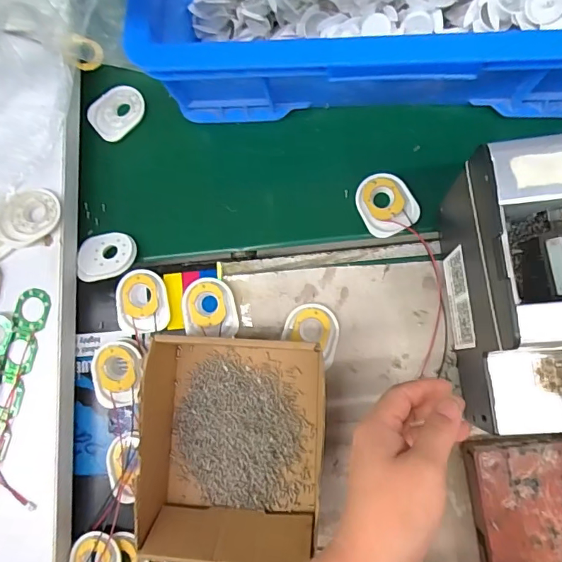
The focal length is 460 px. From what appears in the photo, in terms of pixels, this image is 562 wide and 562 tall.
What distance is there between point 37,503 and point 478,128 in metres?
0.512

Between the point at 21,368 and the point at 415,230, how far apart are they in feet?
1.215

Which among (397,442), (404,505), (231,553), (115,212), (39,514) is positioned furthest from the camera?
(115,212)

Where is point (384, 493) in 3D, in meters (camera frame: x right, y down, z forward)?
(0.054, 0.111, 0.240)

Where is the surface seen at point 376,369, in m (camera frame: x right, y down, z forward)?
(0.083, 0.077, 0.404)

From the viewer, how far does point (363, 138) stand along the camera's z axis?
1.433 feet

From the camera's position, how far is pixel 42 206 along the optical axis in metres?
0.423

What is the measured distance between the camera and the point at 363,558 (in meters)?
0.231

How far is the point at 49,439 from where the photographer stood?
395 millimetres

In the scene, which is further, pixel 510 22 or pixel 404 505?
pixel 510 22

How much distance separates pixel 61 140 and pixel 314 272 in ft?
0.852

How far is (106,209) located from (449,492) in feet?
1.335

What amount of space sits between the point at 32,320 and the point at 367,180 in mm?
328

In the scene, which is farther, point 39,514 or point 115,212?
point 115,212

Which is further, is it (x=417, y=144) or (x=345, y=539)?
(x=417, y=144)

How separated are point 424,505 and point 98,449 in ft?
1.045

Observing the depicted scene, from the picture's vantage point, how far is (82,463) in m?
0.427

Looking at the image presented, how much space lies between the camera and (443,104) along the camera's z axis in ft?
1.411

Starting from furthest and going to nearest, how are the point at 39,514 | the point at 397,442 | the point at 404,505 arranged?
the point at 39,514 → the point at 397,442 → the point at 404,505

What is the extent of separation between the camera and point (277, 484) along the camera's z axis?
15.15 inches

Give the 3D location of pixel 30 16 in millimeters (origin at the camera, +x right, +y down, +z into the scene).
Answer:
(-206, -217, 377)

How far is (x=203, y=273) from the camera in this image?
0.424 metres

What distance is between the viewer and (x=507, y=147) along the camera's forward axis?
0.893 ft
